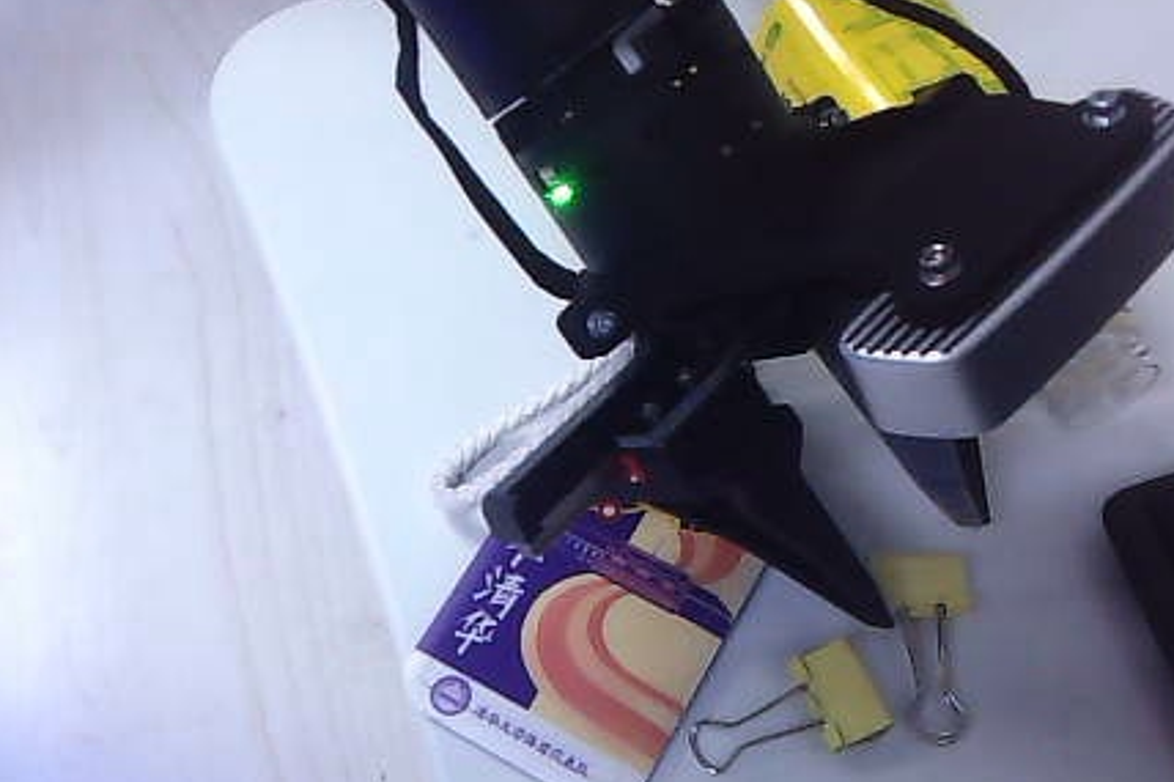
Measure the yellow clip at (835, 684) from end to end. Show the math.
Real span ≈ 2.5 cm
Opposite edges: (818, 649), (863, 740)
Span in the image = sqrt((863 - 818)^2 + (740 - 649)^2) = 102 px
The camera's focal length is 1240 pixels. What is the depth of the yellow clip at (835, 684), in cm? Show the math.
Depth = focal length * real span / span in the image = 1240 * 2.5 / 102 = 30.4 cm
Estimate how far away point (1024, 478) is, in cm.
35.9
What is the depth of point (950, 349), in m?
0.200
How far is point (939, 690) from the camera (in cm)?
32.8
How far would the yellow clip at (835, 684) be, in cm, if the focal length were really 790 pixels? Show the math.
Depth = focal length * real span / span in the image = 790 * 2.5 / 102 = 19.4 cm
